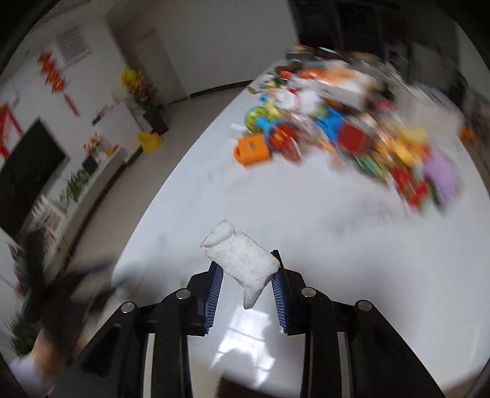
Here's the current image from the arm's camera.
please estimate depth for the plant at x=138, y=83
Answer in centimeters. 185.6
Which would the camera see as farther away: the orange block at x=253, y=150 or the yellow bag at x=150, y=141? yellow bag
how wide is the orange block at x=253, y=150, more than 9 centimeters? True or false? False.
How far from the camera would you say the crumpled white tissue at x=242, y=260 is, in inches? 4.3
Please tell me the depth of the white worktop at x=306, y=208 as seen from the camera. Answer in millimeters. 270
